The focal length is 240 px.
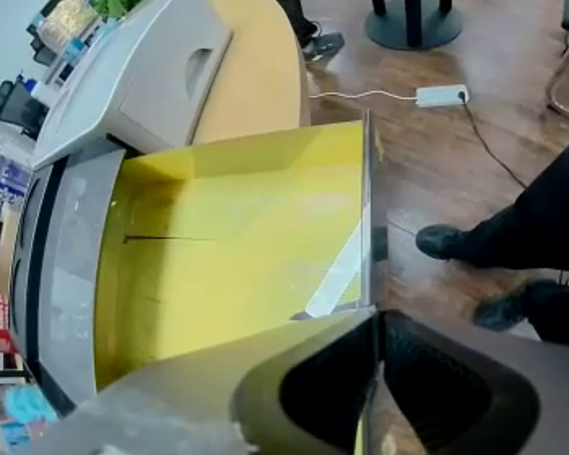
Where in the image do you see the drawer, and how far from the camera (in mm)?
(231, 249), 173 mm

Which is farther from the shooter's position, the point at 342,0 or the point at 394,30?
the point at 342,0

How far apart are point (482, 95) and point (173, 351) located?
123.1 centimetres

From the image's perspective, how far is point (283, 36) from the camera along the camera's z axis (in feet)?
0.705

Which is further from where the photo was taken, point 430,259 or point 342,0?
point 342,0

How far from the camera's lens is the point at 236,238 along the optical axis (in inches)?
6.79

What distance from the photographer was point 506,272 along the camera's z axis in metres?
0.618

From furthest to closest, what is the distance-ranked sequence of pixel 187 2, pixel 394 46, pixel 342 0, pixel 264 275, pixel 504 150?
pixel 342 0, pixel 394 46, pixel 504 150, pixel 187 2, pixel 264 275

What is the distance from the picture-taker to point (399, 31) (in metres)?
0.928

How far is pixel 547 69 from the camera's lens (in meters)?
0.552

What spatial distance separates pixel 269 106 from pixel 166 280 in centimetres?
15.9

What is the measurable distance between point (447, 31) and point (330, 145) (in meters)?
1.346

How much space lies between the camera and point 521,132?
2.033 ft

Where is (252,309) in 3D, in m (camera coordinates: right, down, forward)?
(-0.021, 0.052, 0.161)

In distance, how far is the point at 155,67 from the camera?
0.184 m

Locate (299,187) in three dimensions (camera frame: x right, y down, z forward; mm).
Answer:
(9, -25, 157)

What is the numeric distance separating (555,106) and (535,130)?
0.172 m

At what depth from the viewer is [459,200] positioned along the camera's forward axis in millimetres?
728
